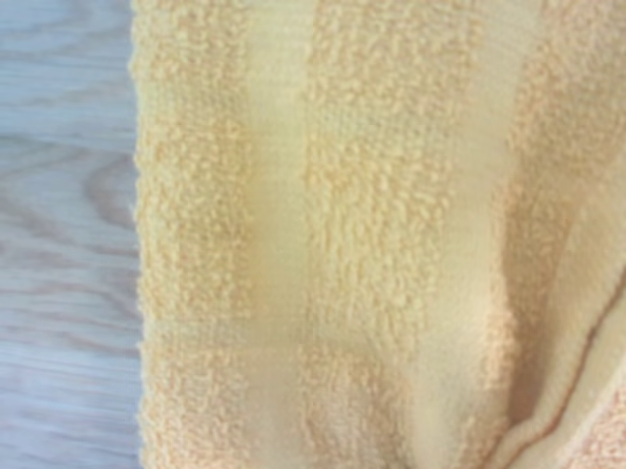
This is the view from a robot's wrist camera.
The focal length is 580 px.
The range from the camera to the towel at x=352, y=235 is 6 inches.
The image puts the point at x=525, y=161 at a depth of 6 inches.
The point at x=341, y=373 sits 6 inches from the camera.
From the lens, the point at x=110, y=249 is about 6 inches away.
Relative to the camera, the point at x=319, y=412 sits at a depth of 6 inches.
